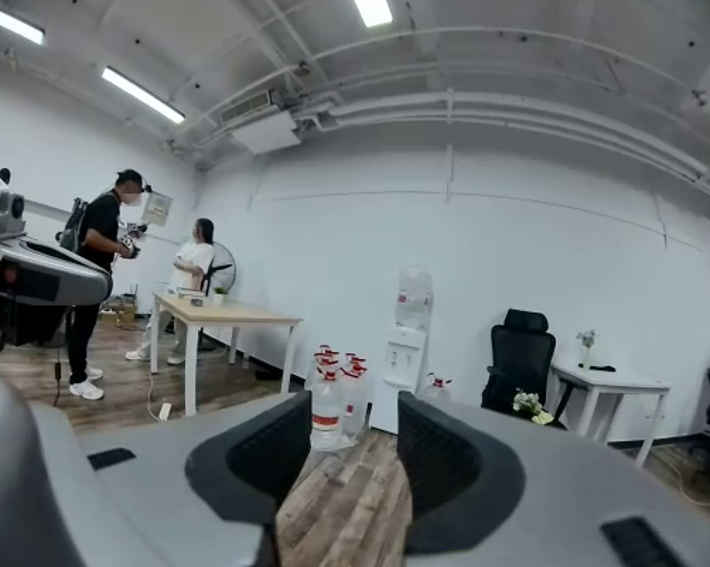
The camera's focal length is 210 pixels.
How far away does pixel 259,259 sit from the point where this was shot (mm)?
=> 2494 mm
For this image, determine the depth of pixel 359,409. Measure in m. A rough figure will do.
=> 1.43 m
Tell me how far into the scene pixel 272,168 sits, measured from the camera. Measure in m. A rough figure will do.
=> 2.73 m
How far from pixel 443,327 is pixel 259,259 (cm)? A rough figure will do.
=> 217 cm
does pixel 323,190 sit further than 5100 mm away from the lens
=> no
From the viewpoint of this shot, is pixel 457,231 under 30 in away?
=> no
